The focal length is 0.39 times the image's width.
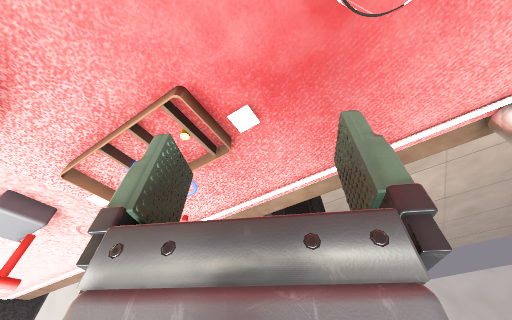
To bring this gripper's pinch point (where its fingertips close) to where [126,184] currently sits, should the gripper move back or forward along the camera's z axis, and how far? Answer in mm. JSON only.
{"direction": "back", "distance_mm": 33}

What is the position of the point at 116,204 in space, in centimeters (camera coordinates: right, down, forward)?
(-5.9, 1.9, 9.0)

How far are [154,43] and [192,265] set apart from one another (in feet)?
0.886

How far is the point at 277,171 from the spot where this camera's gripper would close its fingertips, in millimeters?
291

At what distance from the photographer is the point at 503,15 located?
0.245 m

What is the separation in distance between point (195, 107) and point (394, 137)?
33.3 centimetres

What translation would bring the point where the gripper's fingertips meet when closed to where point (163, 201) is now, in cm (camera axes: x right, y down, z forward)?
(-4.8, 2.9, -2.2)

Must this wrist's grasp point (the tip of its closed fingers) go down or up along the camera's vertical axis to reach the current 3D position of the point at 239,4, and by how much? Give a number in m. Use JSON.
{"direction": "up", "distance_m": 0.157}

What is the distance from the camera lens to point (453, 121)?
1.117 ft

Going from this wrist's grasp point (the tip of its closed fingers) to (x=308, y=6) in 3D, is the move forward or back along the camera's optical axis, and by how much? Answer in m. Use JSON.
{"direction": "forward", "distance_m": 0.099}

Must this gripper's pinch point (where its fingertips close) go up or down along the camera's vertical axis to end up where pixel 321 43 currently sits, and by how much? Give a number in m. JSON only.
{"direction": "up", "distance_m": 0.133}

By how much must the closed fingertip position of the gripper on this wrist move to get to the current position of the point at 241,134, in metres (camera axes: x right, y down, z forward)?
(-0.024, -0.034, 0.218)

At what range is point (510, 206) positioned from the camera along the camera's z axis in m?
2.061

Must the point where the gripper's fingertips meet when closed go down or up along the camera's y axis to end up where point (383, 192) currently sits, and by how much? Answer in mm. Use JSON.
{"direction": "down", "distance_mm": 19}

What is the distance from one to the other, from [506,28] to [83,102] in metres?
0.546

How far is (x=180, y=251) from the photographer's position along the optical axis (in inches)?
2.52

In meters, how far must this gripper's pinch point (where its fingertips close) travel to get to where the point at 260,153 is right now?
0.250

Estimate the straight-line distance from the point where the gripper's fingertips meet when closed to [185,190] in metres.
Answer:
0.053

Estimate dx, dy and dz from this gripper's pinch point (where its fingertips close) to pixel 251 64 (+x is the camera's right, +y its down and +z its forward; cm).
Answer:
(-0.6, -11.3, 14.0)

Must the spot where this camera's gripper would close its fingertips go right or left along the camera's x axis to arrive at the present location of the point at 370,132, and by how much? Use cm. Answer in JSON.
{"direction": "right", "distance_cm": 5.1}
